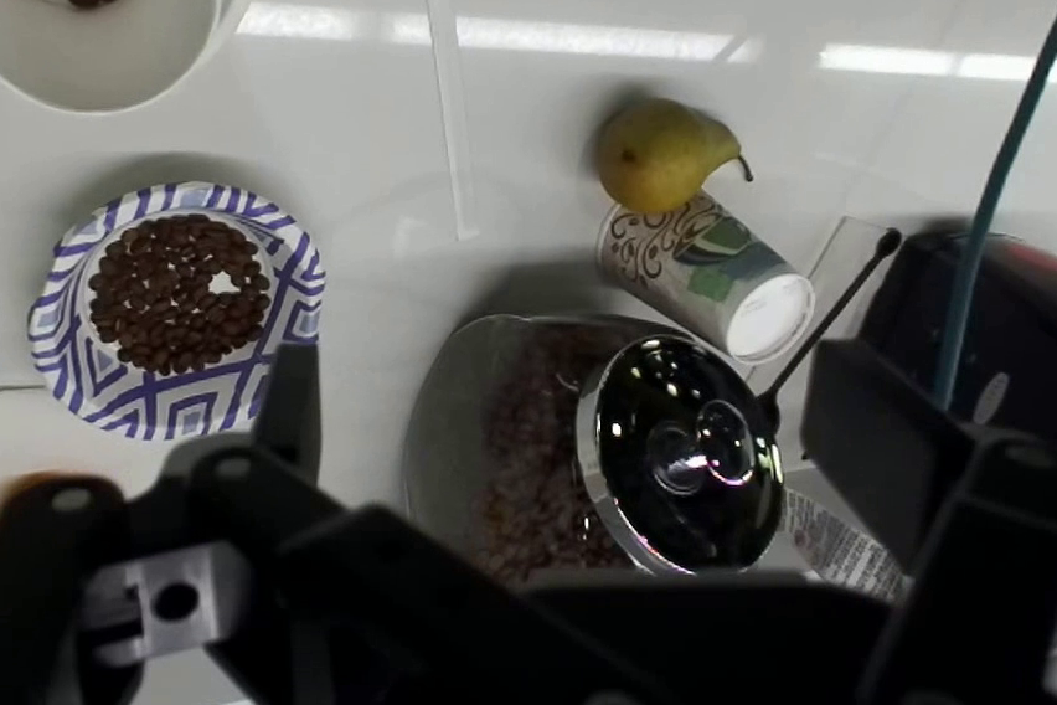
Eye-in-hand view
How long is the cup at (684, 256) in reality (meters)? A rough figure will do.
My estimate is 0.13 meters.
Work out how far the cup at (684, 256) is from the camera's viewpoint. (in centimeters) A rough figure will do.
About 53 centimeters.
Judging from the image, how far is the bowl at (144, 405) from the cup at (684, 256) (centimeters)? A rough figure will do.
Somewhere around 32 centimeters.
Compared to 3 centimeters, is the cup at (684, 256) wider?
Yes
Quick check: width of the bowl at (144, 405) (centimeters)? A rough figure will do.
Looks like 14 centimeters.
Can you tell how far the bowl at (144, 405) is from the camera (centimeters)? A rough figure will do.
The depth is 49 centimeters.
